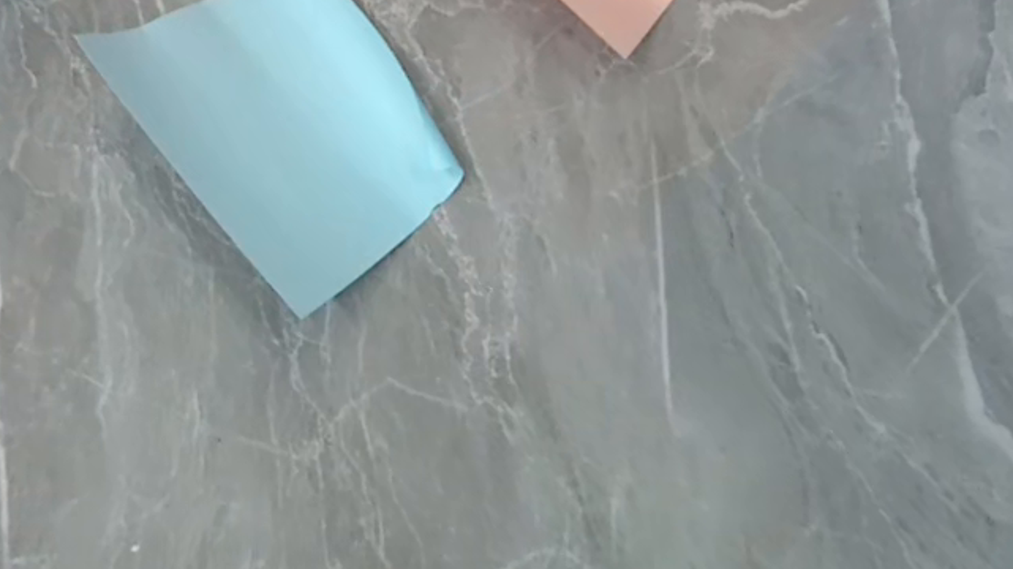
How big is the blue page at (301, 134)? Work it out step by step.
Actual size ≈ 7.6 cm
Opposite edges: (199, 1), (391, 251)
Size in pixels = sqrt((391 - 199)^2 + (251 - 1)^2) = 315 px
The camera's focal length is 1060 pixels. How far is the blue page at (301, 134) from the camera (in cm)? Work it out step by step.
Depth = focal length * actual size / size in pixels = 1060 * 7.6 / 315 = 25.6 cm
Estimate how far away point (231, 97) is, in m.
0.253
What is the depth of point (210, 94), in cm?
25.0
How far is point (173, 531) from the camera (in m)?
0.220
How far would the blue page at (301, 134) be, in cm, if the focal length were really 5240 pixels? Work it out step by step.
Depth = focal length * actual size / size in pixels = 5240 * 7.6 / 315 = 126.4 cm
